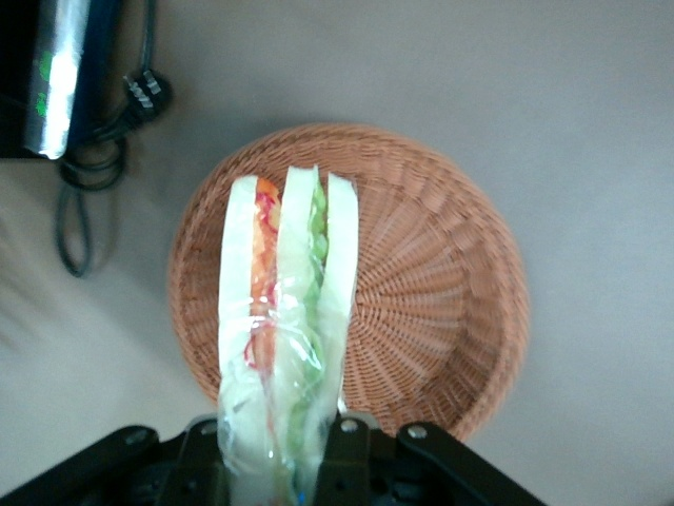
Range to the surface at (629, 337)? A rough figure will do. 13 inches
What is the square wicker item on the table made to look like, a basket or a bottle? A basket, but it's round.
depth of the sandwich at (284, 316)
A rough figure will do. 5 inches
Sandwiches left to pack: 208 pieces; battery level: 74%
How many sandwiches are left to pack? There are 208 pieces left to pack.
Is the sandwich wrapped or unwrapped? Wrapped in clear plastic.
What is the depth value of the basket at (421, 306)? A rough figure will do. 14 inches
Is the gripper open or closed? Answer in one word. Closed
